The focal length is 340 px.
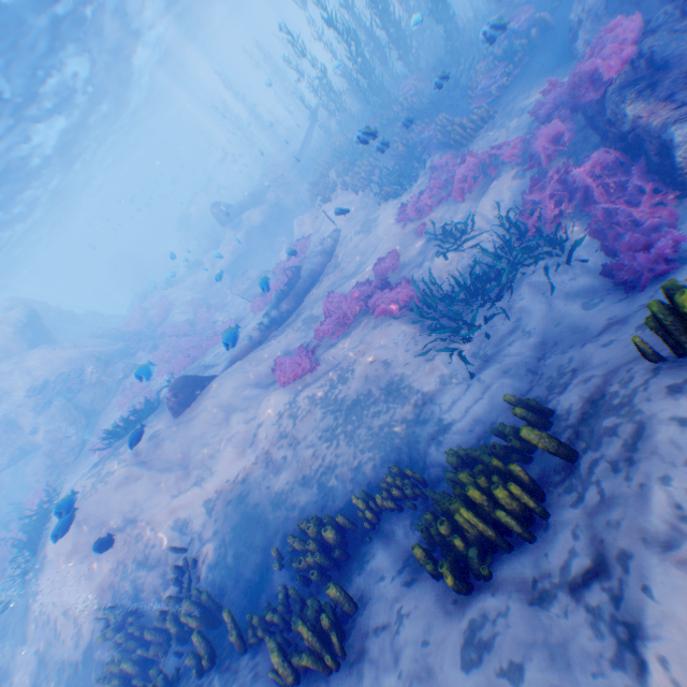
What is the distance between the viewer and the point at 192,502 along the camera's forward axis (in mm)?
9094

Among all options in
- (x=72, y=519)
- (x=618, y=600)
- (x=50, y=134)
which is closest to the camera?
(x=618, y=600)

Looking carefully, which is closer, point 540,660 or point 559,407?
point 540,660

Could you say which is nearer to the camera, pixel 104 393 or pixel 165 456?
pixel 165 456

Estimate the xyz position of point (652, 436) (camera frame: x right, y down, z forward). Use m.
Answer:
(2.58, 0.78, 2.88)

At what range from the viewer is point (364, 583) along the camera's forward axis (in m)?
5.28

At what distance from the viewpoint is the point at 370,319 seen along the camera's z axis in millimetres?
10547

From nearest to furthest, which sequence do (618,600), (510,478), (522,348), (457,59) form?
(618,600) < (510,478) < (522,348) < (457,59)

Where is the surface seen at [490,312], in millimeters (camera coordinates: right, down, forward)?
(3416, -713, 8008)

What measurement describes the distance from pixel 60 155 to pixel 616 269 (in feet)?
117

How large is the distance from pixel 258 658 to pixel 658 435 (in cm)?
606

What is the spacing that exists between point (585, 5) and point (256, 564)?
1605cm

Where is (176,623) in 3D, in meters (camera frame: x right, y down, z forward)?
(-3.26, 5.46, 6.70)

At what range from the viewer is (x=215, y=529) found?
832 cm

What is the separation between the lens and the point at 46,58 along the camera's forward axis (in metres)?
15.4

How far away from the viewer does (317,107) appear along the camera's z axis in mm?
21969

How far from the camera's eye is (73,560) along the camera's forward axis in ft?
30.7

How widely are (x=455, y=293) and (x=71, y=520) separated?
11286 millimetres

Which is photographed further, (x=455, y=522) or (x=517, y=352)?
(x=517, y=352)

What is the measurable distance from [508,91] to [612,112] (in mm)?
5942

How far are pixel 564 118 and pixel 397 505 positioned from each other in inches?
381

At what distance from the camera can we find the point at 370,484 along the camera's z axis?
22.8 ft

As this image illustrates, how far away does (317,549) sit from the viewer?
6074mm
